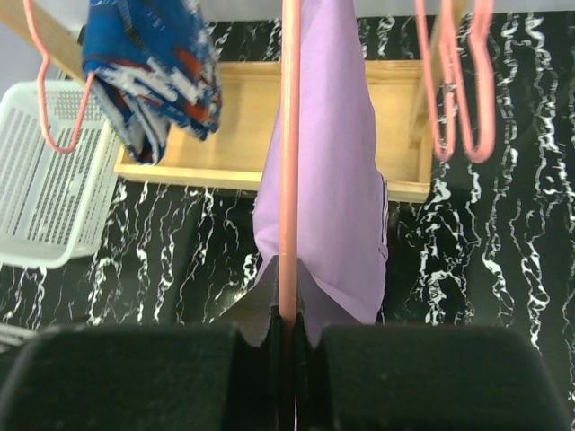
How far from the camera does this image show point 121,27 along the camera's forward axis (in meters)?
0.353

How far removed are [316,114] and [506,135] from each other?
0.535 m

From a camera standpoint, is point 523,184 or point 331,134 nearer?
point 331,134

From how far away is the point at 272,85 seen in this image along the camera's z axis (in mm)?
690

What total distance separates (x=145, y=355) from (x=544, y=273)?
63.0cm

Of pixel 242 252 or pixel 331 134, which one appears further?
pixel 242 252

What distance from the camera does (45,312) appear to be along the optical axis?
0.676 m

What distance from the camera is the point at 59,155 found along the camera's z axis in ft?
2.491

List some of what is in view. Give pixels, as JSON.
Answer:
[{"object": "hanger", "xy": [288, 162]}]

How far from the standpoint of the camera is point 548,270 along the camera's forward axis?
0.521 m

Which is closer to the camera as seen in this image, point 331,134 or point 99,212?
point 331,134

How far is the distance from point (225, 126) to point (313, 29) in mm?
516

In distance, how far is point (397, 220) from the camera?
1.917 feet

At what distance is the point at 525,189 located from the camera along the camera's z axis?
556 millimetres

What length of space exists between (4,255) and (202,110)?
0.441m

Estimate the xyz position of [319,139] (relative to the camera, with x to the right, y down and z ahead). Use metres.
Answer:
(0.015, -0.041, 0.182)

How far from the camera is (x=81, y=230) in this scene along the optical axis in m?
0.593

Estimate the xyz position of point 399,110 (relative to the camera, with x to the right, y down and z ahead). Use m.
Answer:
(0.193, -0.194, 0.626)
